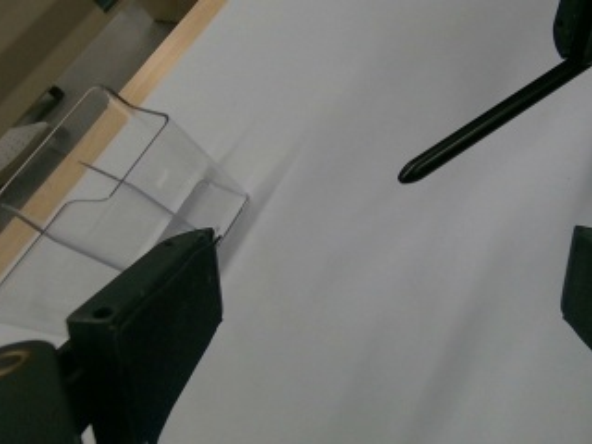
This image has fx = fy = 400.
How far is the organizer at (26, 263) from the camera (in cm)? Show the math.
Physical size: about 12.5 cm
Opposite edges: (10, 323), (185, 135)
Size in the image = sqrt((185 - 10)^2 + (323 - 135)^2) = 257 px
Distance = focal length * physical size / size in the image = 400 * 12.5 / 257 = 19.5 cm
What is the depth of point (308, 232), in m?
0.260
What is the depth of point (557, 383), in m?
0.176
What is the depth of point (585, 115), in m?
0.231
